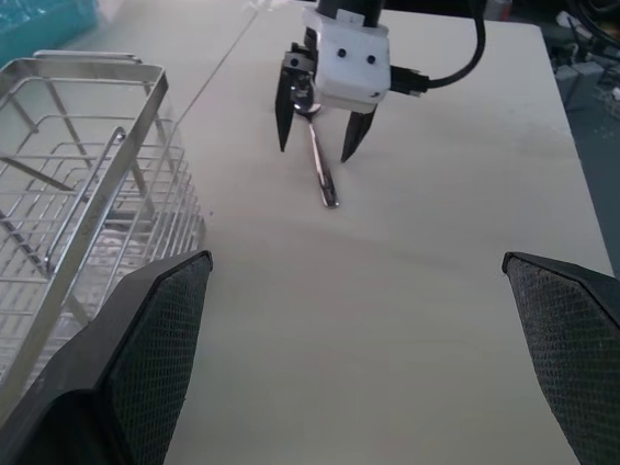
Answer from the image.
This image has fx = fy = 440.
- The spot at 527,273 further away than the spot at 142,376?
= Yes.
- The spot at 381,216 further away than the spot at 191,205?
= Yes.
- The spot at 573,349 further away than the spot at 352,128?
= No.
